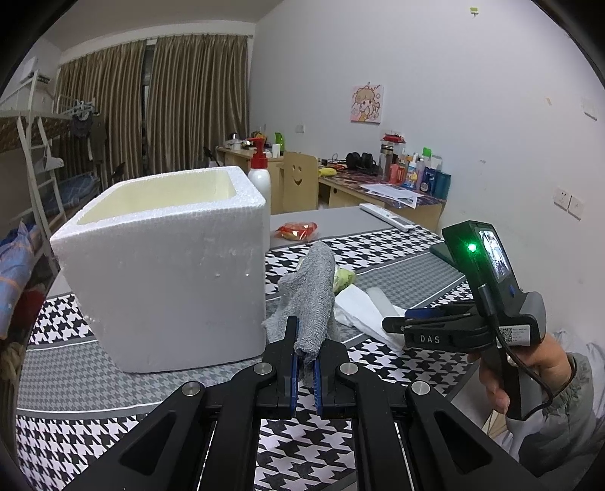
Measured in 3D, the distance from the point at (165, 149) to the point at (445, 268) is 3.761 metres.
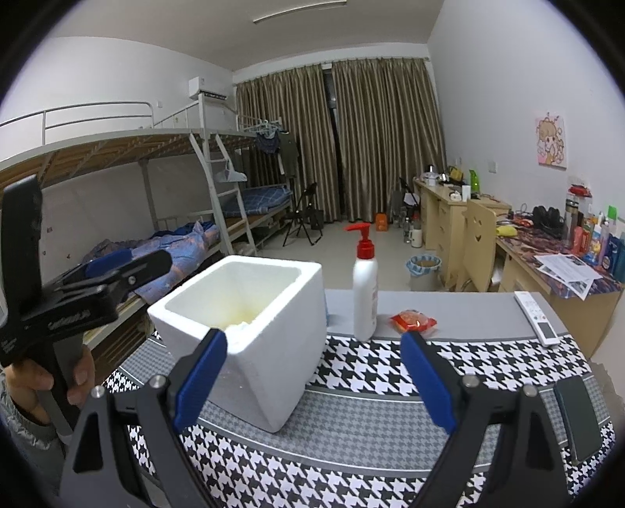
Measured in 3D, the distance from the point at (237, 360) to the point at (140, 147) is 2.137 metres.
